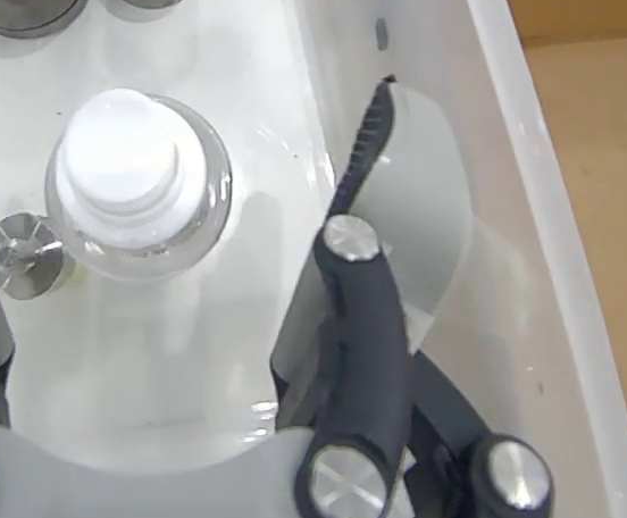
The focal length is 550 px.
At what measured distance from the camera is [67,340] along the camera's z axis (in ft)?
0.641

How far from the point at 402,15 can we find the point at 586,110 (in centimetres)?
11.8

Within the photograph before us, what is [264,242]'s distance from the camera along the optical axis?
0.692ft

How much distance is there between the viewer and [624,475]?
126 millimetres

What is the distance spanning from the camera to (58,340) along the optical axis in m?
0.195

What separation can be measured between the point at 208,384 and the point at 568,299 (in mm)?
126

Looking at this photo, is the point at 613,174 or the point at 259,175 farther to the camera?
the point at 613,174

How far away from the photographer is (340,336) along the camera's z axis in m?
0.082

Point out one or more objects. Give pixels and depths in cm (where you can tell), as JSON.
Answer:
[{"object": "little metal disc", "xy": [24, 256], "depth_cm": 16.1}, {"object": "white cap", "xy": [140, 190]}]

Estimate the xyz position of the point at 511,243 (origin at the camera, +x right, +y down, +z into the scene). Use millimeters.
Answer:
(42, -4, 133)

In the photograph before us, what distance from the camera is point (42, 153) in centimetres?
19.0

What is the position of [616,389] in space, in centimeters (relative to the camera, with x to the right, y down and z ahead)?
(5.6, 2.3, 12.5)

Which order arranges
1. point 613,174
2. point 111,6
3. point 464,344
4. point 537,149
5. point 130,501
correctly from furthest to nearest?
point 613,174, point 111,6, point 464,344, point 537,149, point 130,501

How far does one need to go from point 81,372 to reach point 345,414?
15.1cm

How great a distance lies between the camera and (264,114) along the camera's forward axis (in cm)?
21.0

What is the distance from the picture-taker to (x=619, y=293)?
23.7cm

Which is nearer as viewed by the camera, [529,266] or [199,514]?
[199,514]

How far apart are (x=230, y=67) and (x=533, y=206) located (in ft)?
0.420
